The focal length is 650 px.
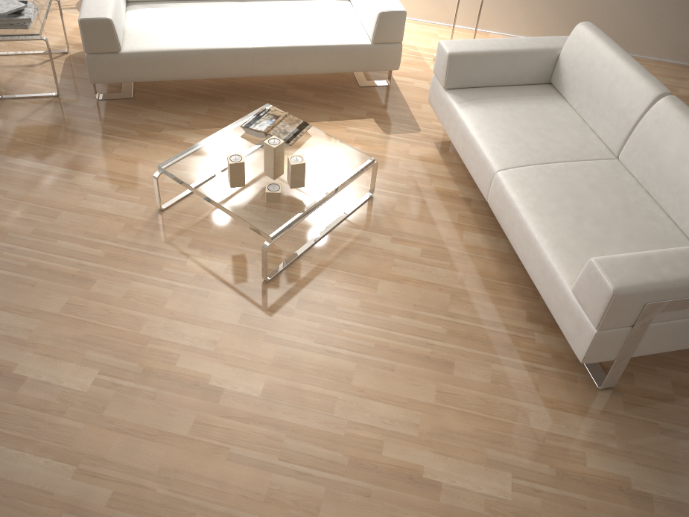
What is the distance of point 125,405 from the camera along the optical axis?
2.38m

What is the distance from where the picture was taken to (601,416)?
8.20ft

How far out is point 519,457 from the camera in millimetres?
2362

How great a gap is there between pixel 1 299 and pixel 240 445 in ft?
3.84

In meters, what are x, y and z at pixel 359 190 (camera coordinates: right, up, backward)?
(0.08, 0.35, -3.30)

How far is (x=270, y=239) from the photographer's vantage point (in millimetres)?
2673

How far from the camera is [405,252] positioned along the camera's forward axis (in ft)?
9.89

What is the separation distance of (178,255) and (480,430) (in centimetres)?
144

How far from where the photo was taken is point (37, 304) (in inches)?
105

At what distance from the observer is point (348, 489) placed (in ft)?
7.34

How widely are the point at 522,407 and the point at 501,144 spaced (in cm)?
118

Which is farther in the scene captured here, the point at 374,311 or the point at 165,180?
the point at 165,180

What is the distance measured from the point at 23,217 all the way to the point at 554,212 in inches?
92.5

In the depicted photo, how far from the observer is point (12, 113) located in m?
3.54

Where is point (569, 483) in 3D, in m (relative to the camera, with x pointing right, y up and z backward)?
(0.75, -0.74, -2.31)

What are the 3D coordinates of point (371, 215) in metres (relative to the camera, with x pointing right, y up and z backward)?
(0.13, 0.21, -3.17)

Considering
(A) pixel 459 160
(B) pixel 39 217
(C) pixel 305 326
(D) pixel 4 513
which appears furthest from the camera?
(A) pixel 459 160

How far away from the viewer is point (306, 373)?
2529mm

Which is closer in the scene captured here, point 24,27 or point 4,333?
point 4,333

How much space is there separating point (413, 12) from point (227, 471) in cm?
365

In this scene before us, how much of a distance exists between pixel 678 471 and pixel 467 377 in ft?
2.51

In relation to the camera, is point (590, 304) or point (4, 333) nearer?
point (590, 304)

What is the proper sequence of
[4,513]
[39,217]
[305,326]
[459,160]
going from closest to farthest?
[4,513], [305,326], [39,217], [459,160]
